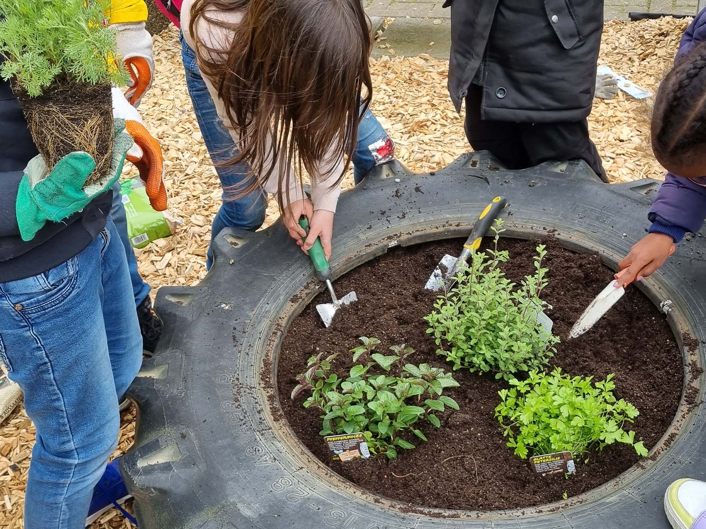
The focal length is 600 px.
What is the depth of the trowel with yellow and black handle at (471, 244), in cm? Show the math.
Endpoints: (501, 196), (432, 291)
Physical size: about 37.8 cm
Apparent size = sqrt((501 - 432)^2 + (291 - 196)^2) = 117 px
Distance from the camera = focal length * physical size / apparent size = 600 * 37.8 / 117 = 193.8 cm
